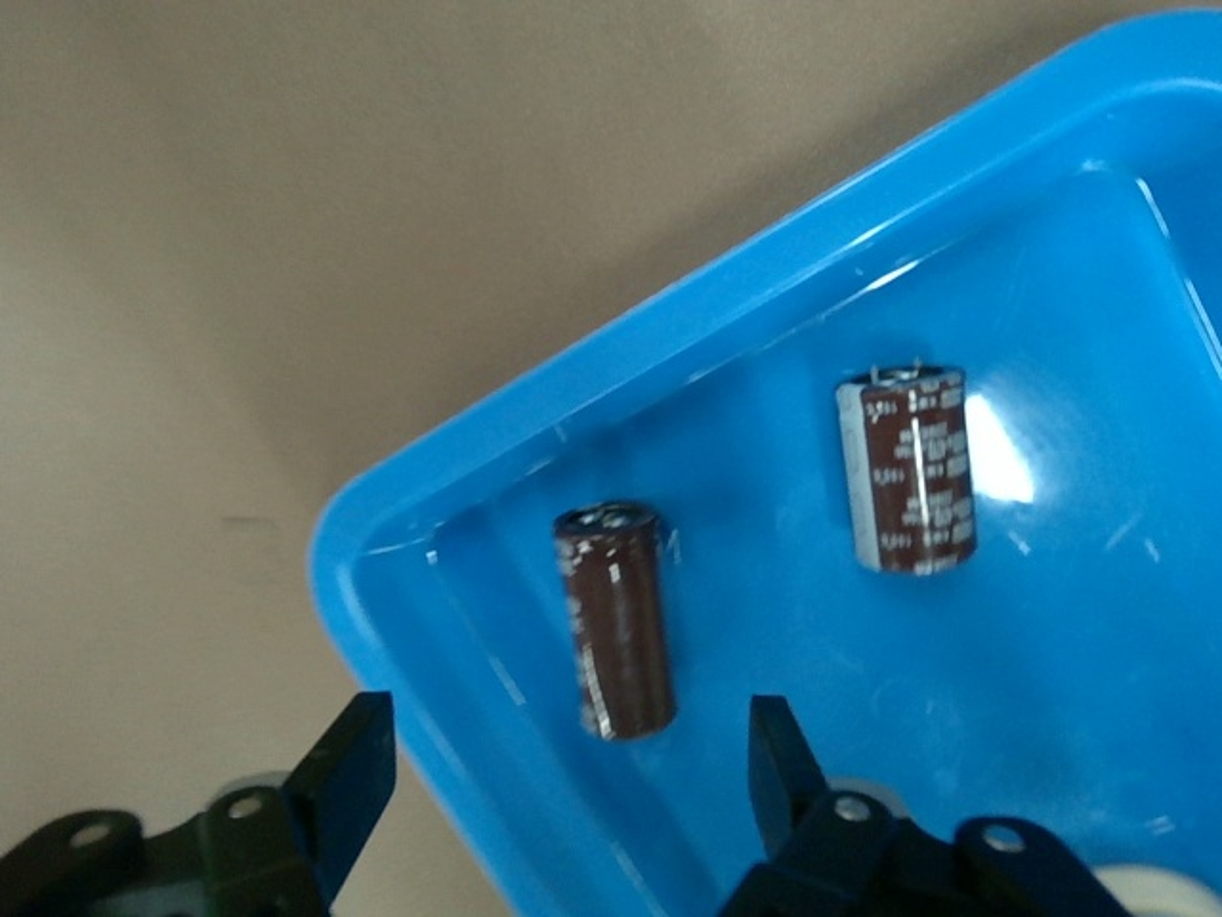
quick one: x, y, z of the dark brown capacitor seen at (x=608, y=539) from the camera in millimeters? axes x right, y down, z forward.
(-2, 19, 193)
